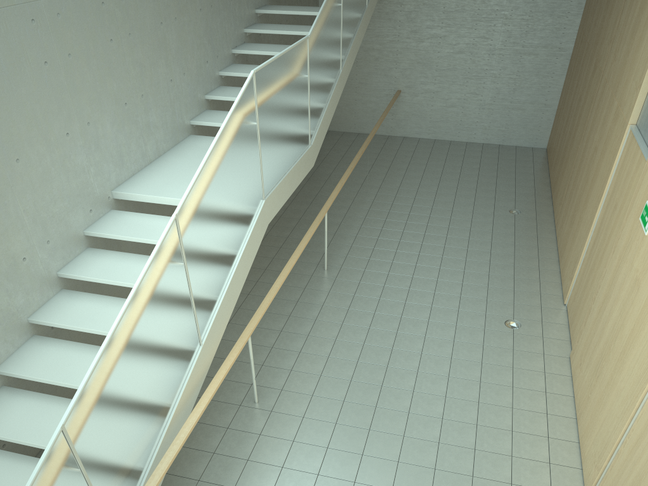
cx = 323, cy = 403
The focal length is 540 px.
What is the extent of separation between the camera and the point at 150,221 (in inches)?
198

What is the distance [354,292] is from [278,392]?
2076mm

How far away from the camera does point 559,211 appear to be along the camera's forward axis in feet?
26.5

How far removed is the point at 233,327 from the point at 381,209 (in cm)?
380

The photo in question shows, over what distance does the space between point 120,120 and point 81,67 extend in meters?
0.63

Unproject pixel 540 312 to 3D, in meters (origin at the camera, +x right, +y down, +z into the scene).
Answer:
(2.60, -1.10, 6.47)

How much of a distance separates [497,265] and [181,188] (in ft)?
14.0

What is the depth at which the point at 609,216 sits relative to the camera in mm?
5390

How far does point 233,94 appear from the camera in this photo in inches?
260

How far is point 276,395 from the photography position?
17.7ft

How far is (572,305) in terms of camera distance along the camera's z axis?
6268 millimetres

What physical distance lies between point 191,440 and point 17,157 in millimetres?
2600

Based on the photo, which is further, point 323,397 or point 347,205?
point 347,205

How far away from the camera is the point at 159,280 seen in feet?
11.0

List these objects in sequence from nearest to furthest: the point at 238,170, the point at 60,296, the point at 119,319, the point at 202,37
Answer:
the point at 119,319, the point at 238,170, the point at 60,296, the point at 202,37

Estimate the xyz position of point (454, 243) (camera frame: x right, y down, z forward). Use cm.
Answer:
(189, -231, 776)

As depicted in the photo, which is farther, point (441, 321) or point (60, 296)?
point (441, 321)

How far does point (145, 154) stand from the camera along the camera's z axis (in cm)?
560

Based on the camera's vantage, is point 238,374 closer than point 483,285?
Yes

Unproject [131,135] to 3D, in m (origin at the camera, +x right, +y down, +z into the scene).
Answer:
(-1.91, -2.66, 5.32)

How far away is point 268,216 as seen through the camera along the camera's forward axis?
197 inches

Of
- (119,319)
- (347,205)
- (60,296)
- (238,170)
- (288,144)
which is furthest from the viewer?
(347,205)

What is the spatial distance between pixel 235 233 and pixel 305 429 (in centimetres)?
184
